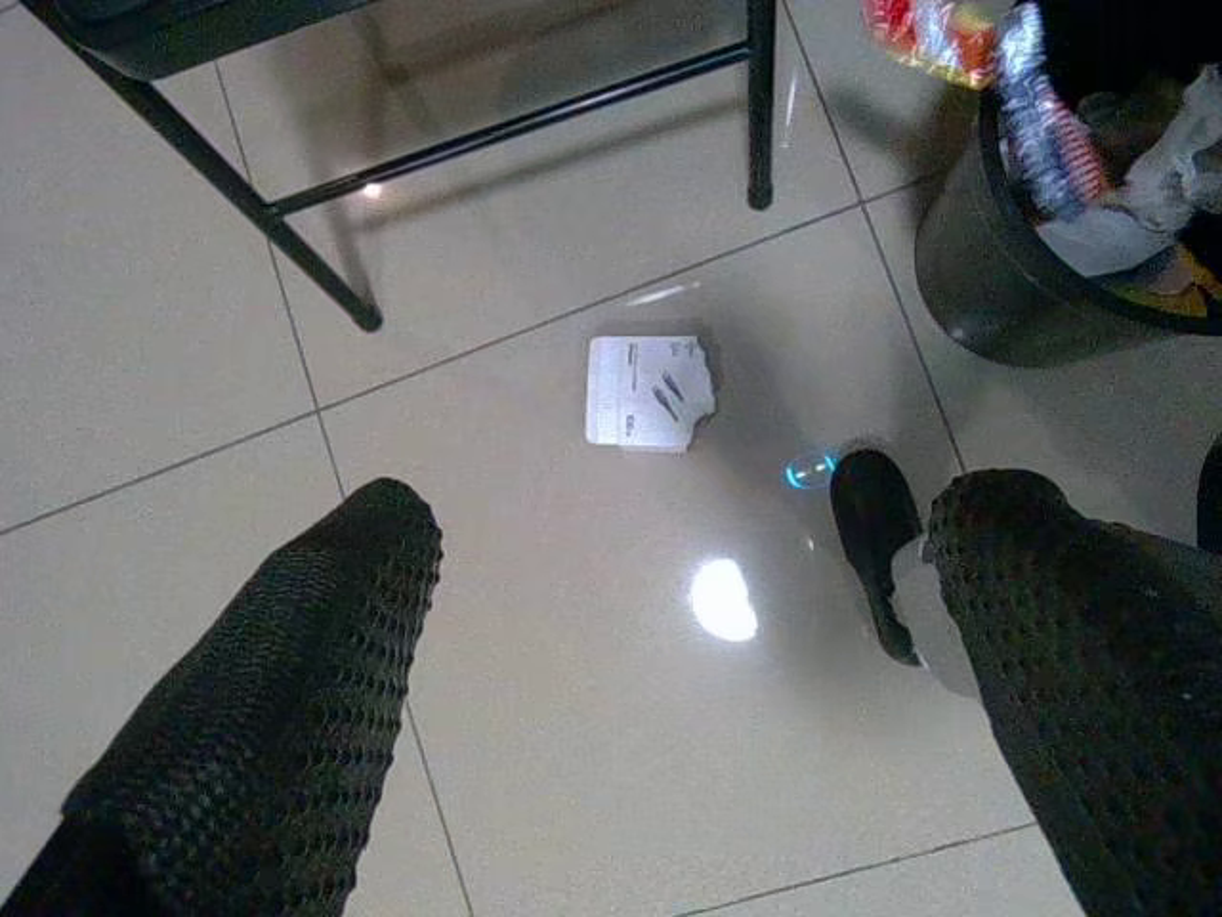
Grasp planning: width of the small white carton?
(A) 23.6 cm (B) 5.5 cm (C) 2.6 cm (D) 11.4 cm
D
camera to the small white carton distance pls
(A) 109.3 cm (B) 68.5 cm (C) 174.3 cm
B
